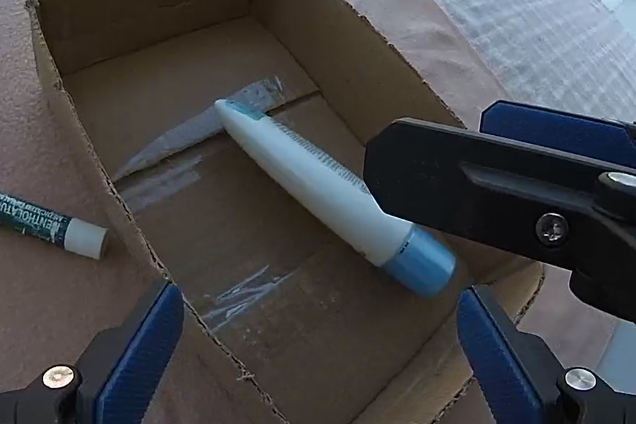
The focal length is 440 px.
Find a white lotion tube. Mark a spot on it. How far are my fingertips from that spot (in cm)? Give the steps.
Where the fingertips would meet: at (319, 282), depth ~ 13.1 cm
White lotion tube: at (327, 190), depth ~ 20.9 cm
Ahead = object depth - fingertip depth = 20.9 - 13.1 = 7.8 cm
Right of the fingertips ~ 0.4 cm
Down from the fingertips ~ -2.4 cm
Total distance = sqrt(ahead**2 + right**2 + down**2) = sqrt(7.8**2 + 0.4**2 + (-2.4)**2) = 8.2 cm
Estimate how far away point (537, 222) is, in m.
0.06
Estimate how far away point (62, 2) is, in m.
0.19
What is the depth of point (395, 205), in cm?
8.6
